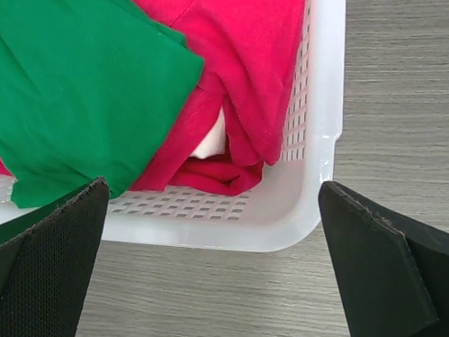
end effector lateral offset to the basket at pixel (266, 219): Right by 2.6cm
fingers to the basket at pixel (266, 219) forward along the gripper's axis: 1.0cm
